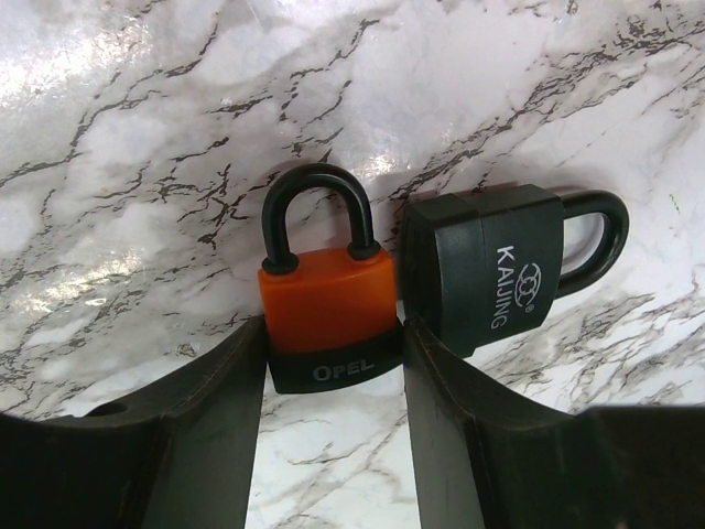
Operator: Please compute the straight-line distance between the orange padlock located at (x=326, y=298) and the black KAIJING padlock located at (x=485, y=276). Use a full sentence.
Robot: Between the orange padlock located at (x=326, y=298) and the black KAIJING padlock located at (x=485, y=276), the distance is 4.9 centimeters.
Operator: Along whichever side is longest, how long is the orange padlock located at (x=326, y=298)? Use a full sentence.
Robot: At full length, the orange padlock located at (x=326, y=298) measures close to 7.2 centimeters.
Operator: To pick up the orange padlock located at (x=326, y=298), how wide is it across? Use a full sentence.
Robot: Side to side, the width of the orange padlock located at (x=326, y=298) is about 4.1 centimeters.
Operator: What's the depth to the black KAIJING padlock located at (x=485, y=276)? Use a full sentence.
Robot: The black KAIJING padlock located at (x=485, y=276) has a depth from the camera of 13.2 centimeters.
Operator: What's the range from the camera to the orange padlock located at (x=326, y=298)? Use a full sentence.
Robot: The z-distance from the camera to the orange padlock located at (x=326, y=298) is 13.1 centimeters.
